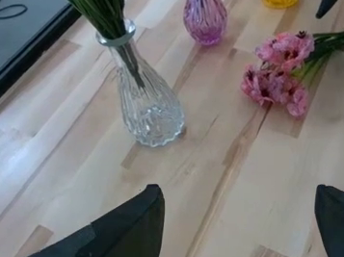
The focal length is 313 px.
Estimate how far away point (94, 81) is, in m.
0.436
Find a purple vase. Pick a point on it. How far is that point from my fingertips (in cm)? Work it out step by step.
Where the fingertips would meet: at (241, 197), depth ≈ 11.0 cm
Purple vase: at (205, 19), depth ≈ 41.0 cm
Forward = object depth - fingertip depth = 41.0 - 11.0 = 30.0 cm
Right of the fingertips ≈ -1.9 cm
Down from the fingertips ≈ -18.2 cm
Total distance = √(forward² + right² + down²) = √(30.0² + (-1.9)² + (-18.2)²) = 35.1 cm
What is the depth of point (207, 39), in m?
0.435
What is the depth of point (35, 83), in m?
0.448
